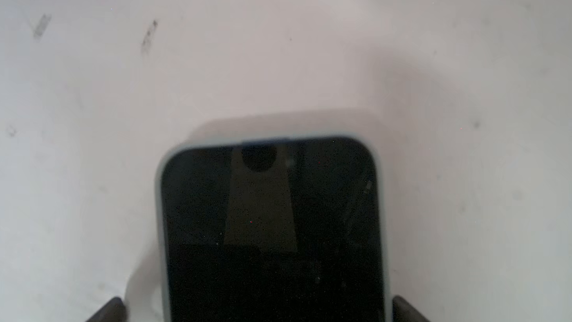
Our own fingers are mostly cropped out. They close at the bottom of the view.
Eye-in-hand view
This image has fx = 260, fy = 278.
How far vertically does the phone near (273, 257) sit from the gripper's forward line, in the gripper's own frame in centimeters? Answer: up by 2.3 cm
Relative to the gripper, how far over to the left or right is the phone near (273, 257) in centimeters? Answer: right by 0.6 cm
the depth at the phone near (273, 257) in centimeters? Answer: 8.6 cm
